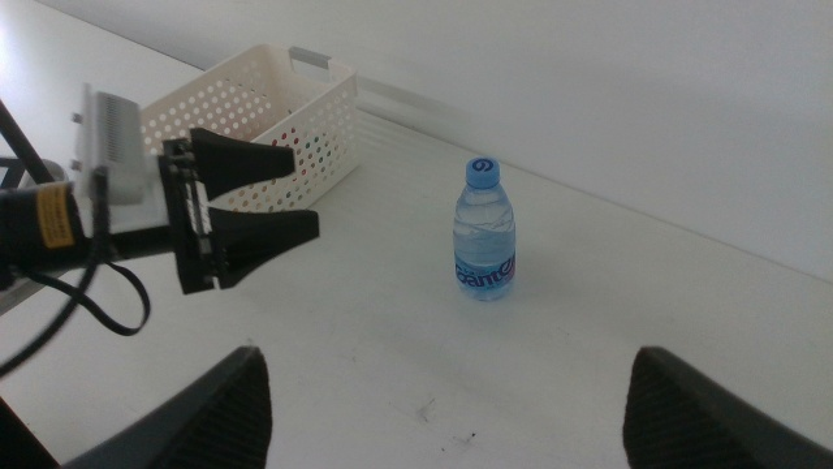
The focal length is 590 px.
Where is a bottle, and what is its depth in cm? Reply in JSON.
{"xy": [484, 216], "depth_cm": 55.3}
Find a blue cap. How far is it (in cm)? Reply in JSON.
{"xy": [482, 168], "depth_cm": 52.6}
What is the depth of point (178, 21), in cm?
118.6
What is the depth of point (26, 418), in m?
0.57
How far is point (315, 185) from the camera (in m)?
0.76
